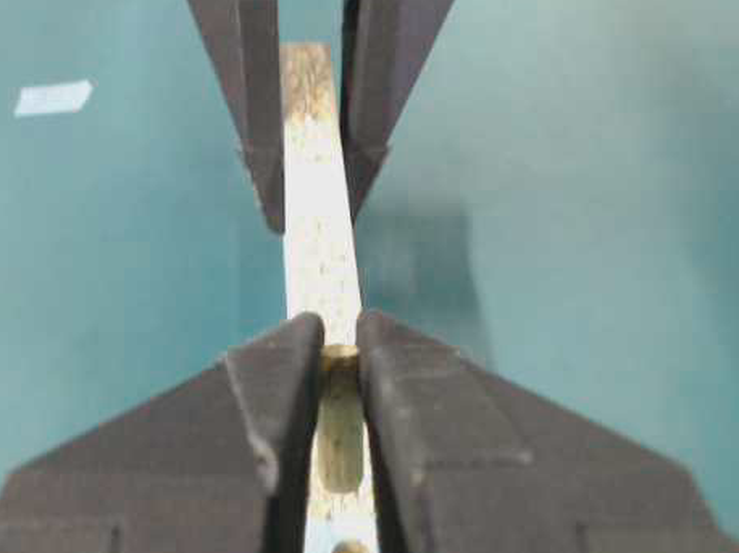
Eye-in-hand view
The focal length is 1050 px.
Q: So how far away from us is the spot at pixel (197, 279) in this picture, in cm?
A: Along the camera's viewing axis, the spot at pixel (197, 279) is 32.8 centimetres out.
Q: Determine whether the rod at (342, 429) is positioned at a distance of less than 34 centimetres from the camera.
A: yes
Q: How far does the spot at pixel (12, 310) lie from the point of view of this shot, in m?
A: In this image, the depth of the spot at pixel (12, 310) is roughly 0.315 metres.
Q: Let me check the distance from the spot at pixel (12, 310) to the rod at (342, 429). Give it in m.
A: The actual distance between the spot at pixel (12, 310) and the rod at (342, 429) is close to 0.192 metres.
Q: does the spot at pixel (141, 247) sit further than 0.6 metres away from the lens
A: no
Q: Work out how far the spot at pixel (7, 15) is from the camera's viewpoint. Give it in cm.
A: From the lens, the spot at pixel (7, 15) is about 45.0 centimetres away.
